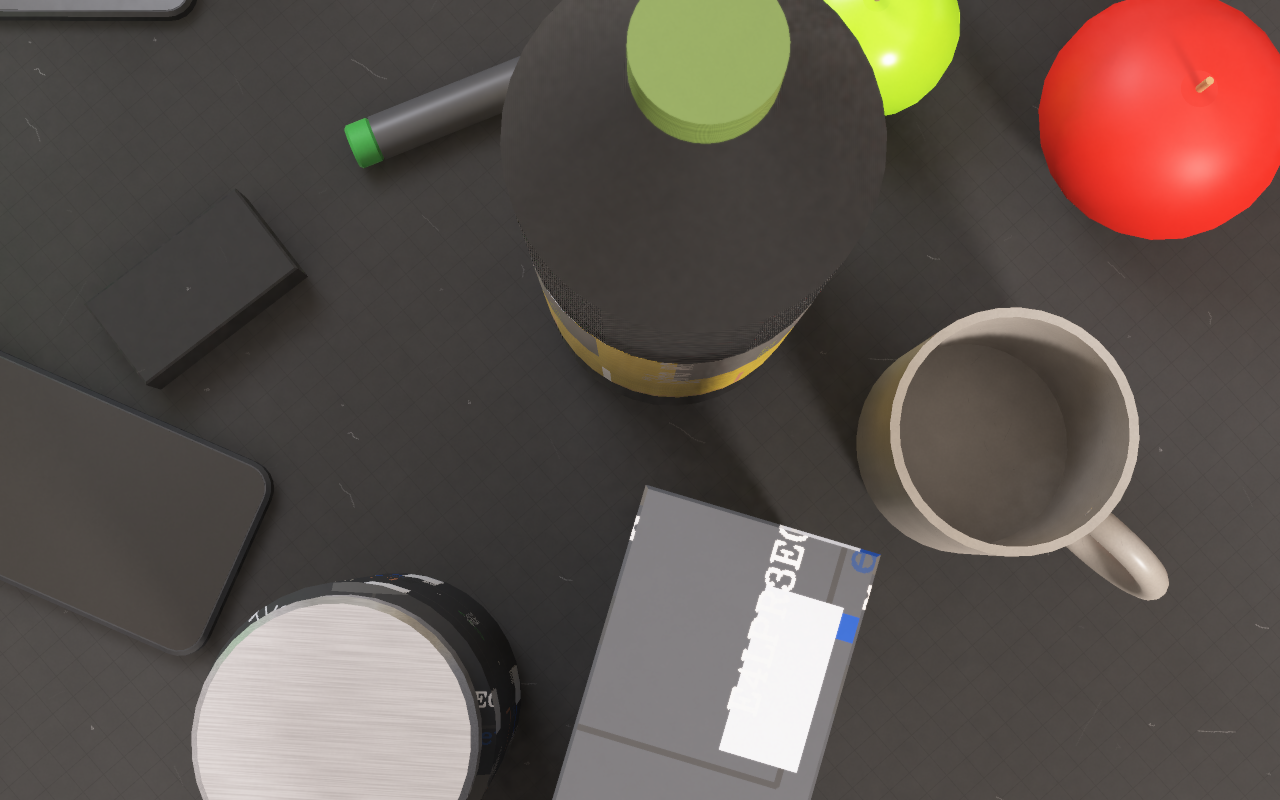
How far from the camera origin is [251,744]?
1.592 feet

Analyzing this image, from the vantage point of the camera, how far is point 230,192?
61.6 centimetres

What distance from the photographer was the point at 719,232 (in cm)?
36.9

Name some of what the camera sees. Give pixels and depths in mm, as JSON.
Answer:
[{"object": "marker", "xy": [430, 115], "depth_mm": 623}]

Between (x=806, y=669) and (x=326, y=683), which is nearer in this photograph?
(x=806, y=669)

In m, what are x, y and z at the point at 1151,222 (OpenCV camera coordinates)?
(0.169, -0.059, 0.586)

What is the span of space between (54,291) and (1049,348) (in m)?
0.349

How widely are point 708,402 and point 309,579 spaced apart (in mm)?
154

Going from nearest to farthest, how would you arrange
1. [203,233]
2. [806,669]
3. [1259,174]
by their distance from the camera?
[806,669]
[1259,174]
[203,233]

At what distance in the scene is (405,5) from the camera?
0.642 metres

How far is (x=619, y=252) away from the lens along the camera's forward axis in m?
0.381

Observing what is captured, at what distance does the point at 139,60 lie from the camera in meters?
0.640

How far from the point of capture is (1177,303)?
0.635 meters

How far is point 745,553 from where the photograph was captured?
16.44 inches

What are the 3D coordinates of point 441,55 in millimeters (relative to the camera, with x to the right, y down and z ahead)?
(-72, -124, 641)

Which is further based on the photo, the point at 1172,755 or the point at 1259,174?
the point at 1172,755

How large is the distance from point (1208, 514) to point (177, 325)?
0.368 m

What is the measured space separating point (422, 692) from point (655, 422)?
0.174 metres
